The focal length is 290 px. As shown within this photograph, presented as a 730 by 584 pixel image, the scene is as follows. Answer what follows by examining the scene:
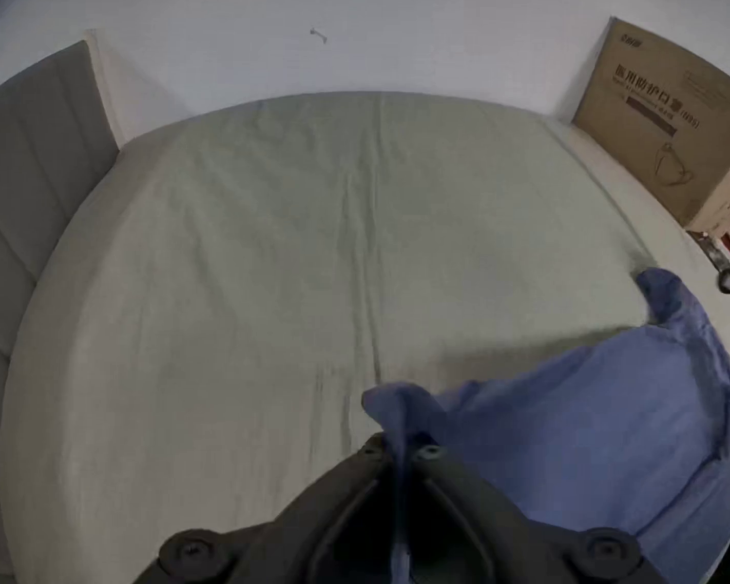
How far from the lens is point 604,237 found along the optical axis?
361 millimetres

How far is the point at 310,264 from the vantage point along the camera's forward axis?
0.30 meters

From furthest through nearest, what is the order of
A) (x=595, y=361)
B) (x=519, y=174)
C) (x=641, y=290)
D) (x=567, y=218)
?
1. (x=519, y=174)
2. (x=567, y=218)
3. (x=641, y=290)
4. (x=595, y=361)

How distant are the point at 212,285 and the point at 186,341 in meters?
0.07

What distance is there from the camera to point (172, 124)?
24.16 inches

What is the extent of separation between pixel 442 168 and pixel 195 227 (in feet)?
1.21

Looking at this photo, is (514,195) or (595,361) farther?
(514,195)

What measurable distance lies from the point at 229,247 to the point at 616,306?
0.48 meters

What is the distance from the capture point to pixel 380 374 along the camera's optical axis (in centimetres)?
23.1

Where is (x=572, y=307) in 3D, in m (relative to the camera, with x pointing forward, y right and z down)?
(0.276, 0.234, 0.014)

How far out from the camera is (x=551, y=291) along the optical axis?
287 mm

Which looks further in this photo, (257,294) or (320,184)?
(320,184)

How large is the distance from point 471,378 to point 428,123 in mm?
541

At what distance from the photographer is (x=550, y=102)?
0.76m

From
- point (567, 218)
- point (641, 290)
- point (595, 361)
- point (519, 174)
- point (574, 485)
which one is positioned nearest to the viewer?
point (574, 485)

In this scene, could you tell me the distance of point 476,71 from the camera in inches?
26.68

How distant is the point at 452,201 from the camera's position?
0.37 metres

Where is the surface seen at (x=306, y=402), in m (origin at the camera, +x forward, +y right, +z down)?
(0.216, -0.048, 0.086)

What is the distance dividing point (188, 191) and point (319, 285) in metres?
0.30

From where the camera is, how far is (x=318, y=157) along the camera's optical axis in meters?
0.43

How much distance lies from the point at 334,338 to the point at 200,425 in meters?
0.14

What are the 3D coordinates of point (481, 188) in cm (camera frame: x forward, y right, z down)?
(40.0, 17.2, -16.0)
